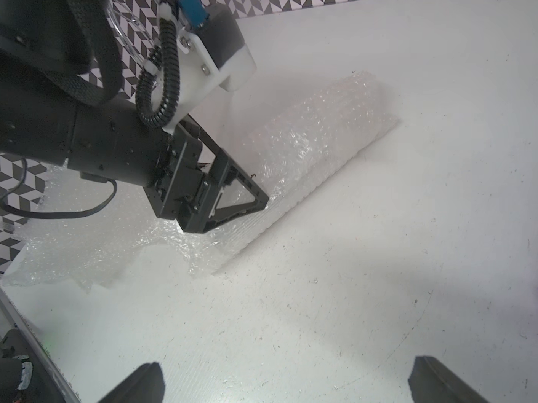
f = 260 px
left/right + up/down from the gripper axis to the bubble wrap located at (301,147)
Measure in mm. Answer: It's 41 millimeters to the right and 30 millimeters up.
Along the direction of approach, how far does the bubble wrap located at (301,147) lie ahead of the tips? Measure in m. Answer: 0.25 meters ahead.
